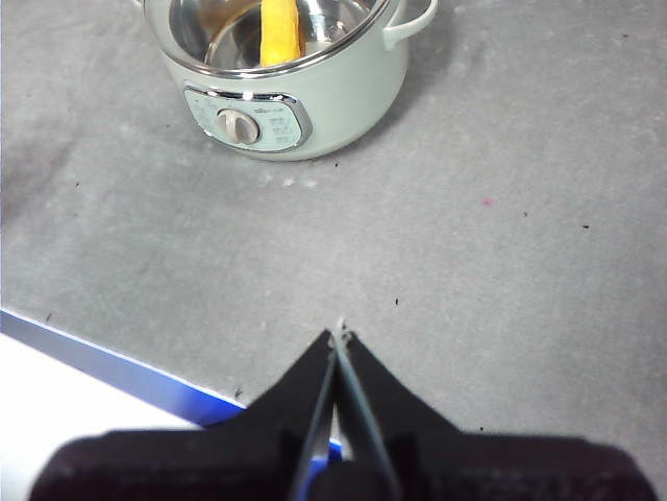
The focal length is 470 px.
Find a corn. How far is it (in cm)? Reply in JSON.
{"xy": [279, 32], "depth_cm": 47.5}
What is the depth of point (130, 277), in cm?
47.4
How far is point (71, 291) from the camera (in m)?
0.475
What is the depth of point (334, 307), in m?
0.430
